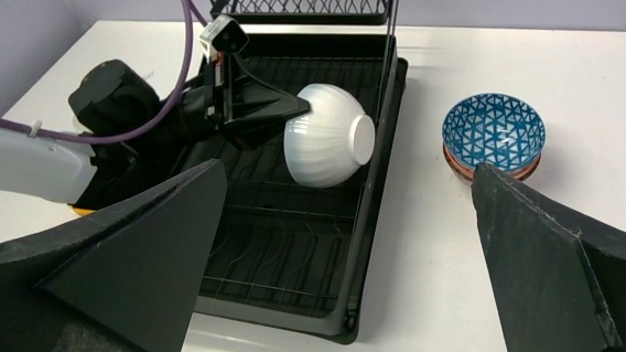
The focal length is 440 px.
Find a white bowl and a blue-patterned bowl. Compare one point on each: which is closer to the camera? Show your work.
White bowl: pixel (328, 141), depth ~ 46.7 cm
Blue-patterned bowl: pixel (496, 129), depth ~ 56.1 cm
Depths: 46.7 < 56.1
Closer to the camera: white bowl
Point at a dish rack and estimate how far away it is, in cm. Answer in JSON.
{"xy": [292, 245], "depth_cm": 51.7}
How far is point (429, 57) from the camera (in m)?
0.74
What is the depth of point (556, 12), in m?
0.73
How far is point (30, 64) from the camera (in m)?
0.90
